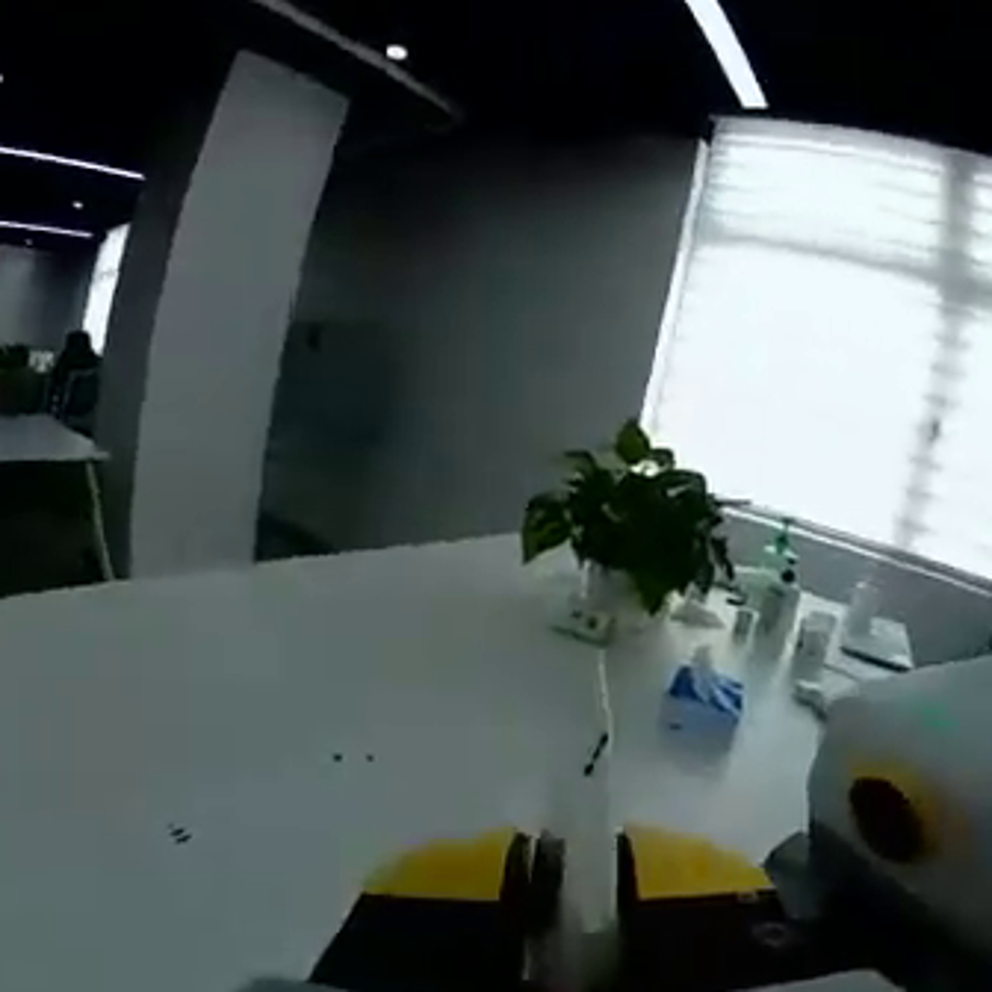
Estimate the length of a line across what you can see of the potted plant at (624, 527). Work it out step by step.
Physical size: about 31.3 cm
Opposite edges: (567, 481), (700, 589)
Size in the image = sqrt((700 - 567)^2 + (589 - 481)^2) = 171 px
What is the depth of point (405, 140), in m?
2.979
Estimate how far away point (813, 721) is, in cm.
90.7
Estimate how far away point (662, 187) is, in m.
2.410
